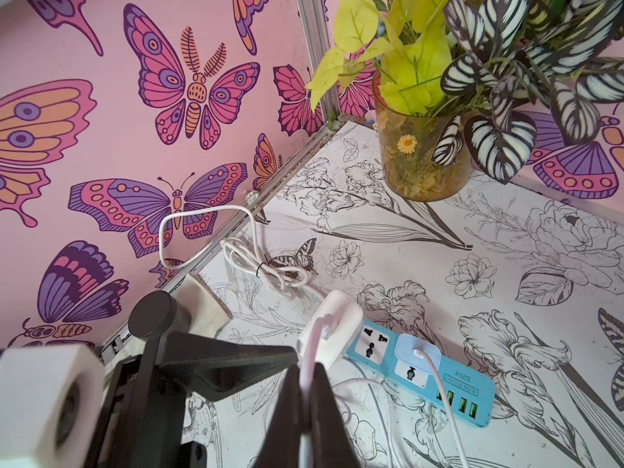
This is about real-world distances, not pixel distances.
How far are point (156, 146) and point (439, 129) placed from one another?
0.41 metres

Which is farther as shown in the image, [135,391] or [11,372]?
[135,391]

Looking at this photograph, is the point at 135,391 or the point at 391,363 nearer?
the point at 135,391

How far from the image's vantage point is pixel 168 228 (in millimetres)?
493

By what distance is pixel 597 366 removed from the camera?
29.5 centimetres

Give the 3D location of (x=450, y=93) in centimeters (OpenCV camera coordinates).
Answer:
(12.4, -11.8, 23.8)

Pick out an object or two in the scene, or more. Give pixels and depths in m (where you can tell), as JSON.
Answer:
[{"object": "light blue adapter", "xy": [419, 353], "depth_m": 0.268}, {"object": "charger", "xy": [336, 328]}]

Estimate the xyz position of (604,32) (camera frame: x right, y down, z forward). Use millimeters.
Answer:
(222, -143, 205)

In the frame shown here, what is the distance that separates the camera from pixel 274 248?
0.47m

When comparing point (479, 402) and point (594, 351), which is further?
point (594, 351)

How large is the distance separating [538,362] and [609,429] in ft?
0.22

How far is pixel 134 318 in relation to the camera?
0.39m

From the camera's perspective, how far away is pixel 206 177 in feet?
1.65

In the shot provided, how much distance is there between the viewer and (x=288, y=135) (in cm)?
60.5

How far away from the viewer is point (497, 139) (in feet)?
0.84

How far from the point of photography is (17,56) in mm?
274

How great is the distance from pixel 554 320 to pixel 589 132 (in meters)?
0.22

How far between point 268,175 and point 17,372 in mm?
573
